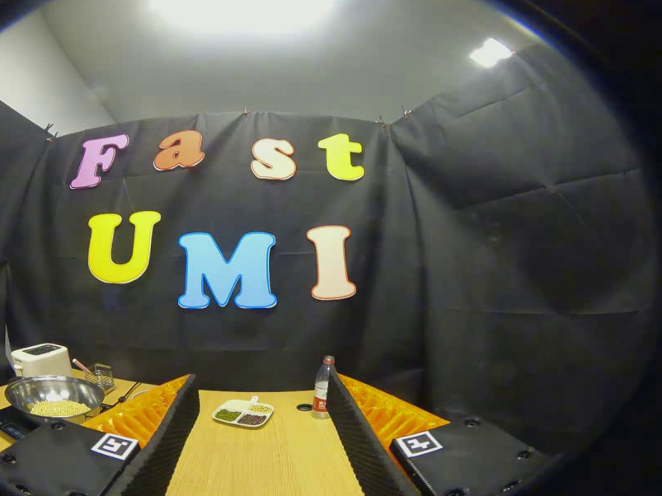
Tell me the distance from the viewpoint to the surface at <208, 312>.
Around 0.827 metres.
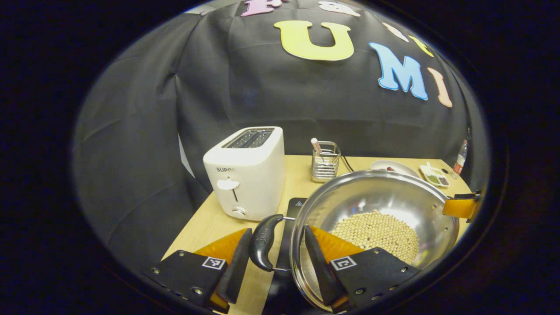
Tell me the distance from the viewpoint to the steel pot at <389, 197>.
Around 0.187 metres.
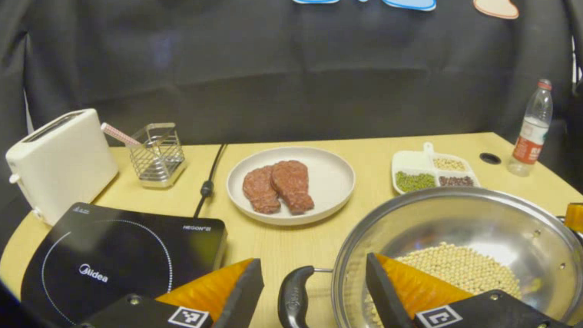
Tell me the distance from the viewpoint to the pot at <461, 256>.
Around 0.218 metres.
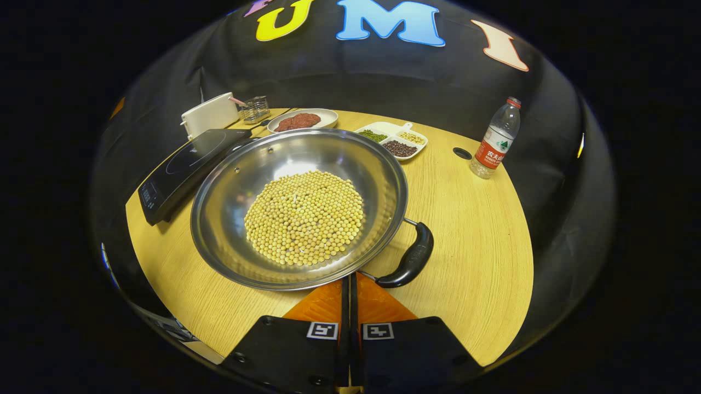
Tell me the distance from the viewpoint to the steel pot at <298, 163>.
Around 0.274 metres.
